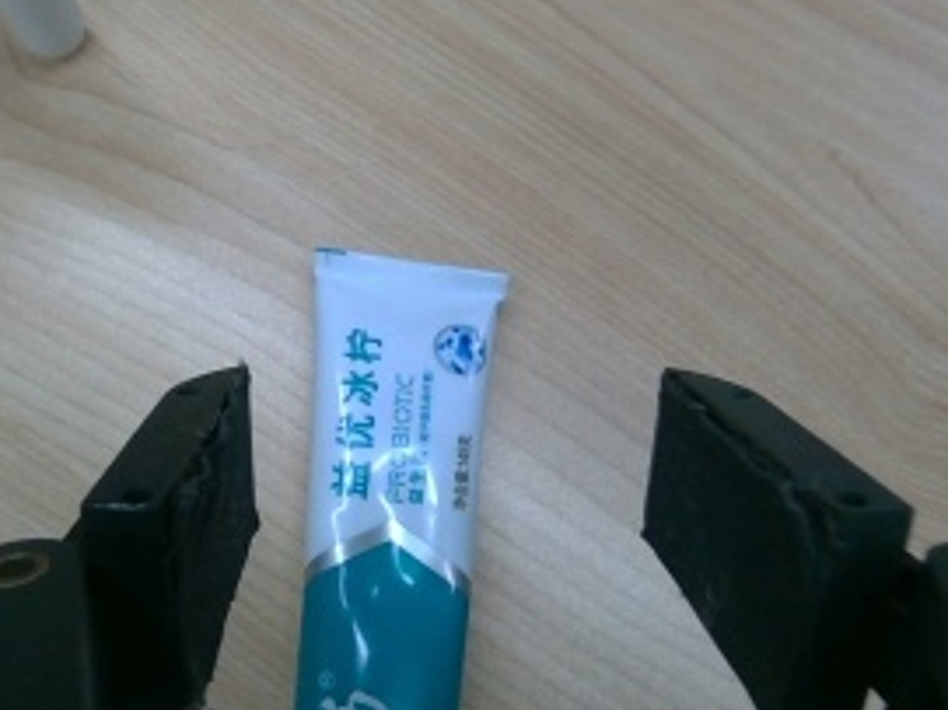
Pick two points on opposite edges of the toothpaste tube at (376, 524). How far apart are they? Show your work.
Real span ≈ 3.5 cm
Endpoints: (310, 521), (474, 529)
Span in the image = sqrt((474 - 310)^2 + (529 - 521)^2) = 164 px
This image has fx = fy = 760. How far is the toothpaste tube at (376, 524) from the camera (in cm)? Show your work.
Depth = focal length * real span / span in the image = 760 * 3.5 / 164 = 16.2 cm
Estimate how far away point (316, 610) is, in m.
0.15
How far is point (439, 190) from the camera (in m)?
0.20
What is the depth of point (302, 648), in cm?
15.3
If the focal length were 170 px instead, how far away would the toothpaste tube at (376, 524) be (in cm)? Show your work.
Depth = focal length * real span / span in the image = 170 * 3.5 / 164 = 3.6 cm
